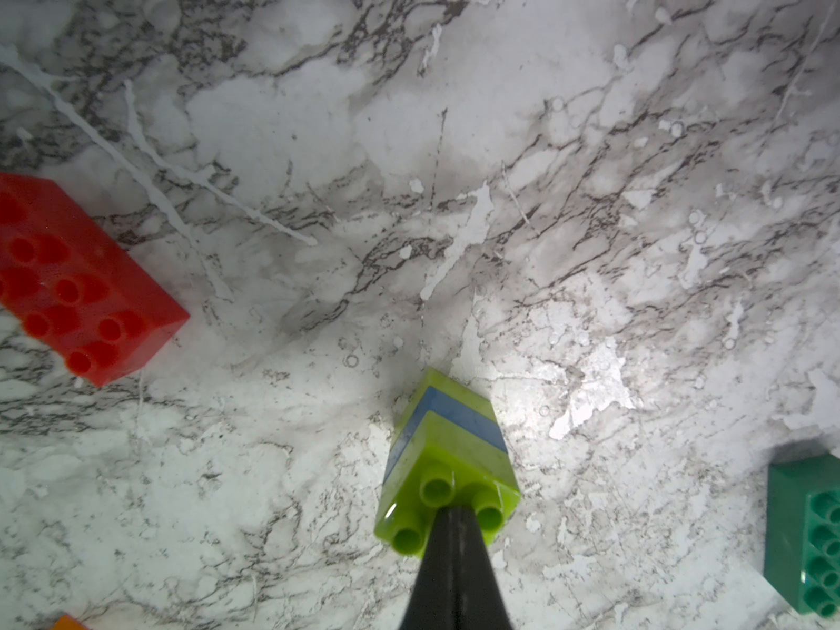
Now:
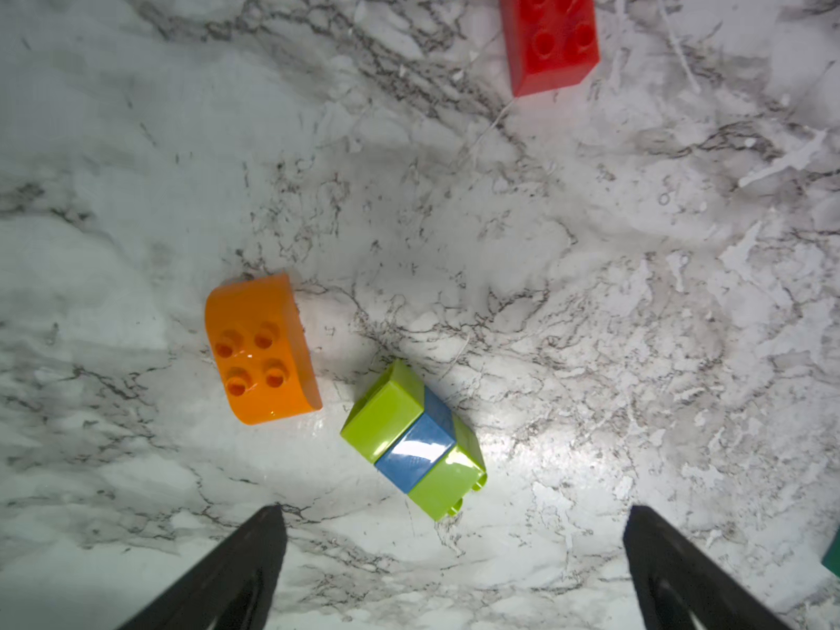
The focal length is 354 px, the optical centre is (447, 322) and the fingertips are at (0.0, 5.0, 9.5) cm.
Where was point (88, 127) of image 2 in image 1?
out of view
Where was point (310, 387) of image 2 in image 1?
out of view
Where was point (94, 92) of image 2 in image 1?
out of view
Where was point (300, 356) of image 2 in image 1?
out of view
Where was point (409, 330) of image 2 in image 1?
[198, 597]
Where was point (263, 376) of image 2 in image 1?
out of view
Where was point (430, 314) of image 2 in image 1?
[206, 578]
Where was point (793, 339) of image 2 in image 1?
[589, 400]
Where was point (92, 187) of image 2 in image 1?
out of view
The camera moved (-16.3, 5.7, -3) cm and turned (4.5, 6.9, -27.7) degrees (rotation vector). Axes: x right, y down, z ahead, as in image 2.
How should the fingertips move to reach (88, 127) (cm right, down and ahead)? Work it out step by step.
Match in image 1: out of view, so can't triangulate
Depth ≈ 14.5 cm
Right of the camera ≈ -14.8 cm
Down from the camera ≈ -7.5 cm
Offset = (right, down, depth) - fingertips = (-14.8, -7.5, 14.5) - (0.0, 5.0, 9.5) = (-14.8, -12.5, 5.0) cm
Would the fingertips close on that exact spot? no
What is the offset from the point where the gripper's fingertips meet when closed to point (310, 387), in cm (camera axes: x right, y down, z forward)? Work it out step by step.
Match in image 1: out of view, so can't triangulate
Depth ≈ 16.2 cm
Right of the camera ≈ -6.3 cm
Down from the camera ≈ 2.8 cm
Offset = (right, down, depth) - fingertips = (-6.3, 2.8, 16.2) - (0.0, 5.0, 9.5) = (-6.3, -2.2, 6.7) cm
Would the fingertips close on that exact spot? no
